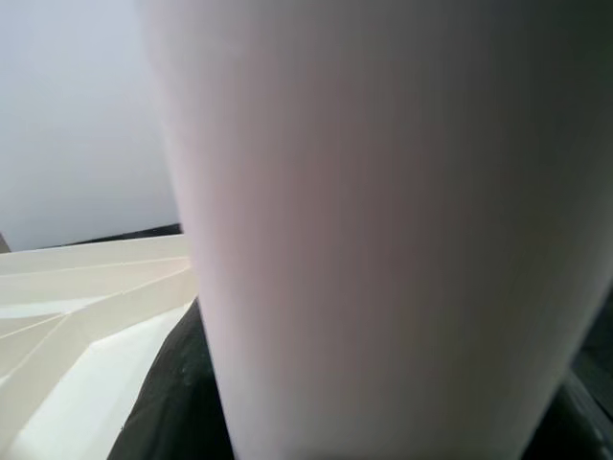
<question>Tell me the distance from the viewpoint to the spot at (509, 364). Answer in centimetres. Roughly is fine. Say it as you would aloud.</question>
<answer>five centimetres</answer>
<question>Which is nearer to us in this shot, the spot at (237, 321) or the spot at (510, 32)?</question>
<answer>the spot at (510, 32)</answer>
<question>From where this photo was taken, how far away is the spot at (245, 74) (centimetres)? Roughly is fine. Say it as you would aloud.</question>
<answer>four centimetres</answer>
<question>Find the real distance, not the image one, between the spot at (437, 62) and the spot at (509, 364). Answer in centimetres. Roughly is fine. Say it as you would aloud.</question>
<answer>four centimetres</answer>
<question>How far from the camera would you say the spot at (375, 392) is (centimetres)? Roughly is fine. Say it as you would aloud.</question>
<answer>six centimetres</answer>
